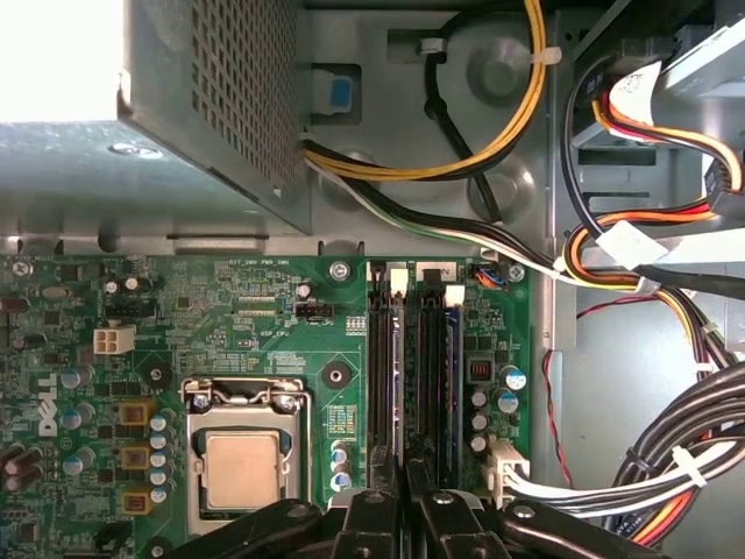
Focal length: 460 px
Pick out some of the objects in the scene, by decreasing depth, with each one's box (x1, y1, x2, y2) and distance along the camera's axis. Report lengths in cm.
1. thin red wire: [541, 351, 574, 488]; 19.9 cm
2. green motherboard: [0, 255, 530, 559]; 18.4 cm
3. white power connector: [93, 325, 136, 355]; 18.2 cm
4. white power connector: [482, 438, 530, 509]; 17.2 cm
5. yellow cable: [305, 0, 547, 182]; 14.9 cm
6. black cable bundle: [603, 363, 745, 543]; 13.7 cm

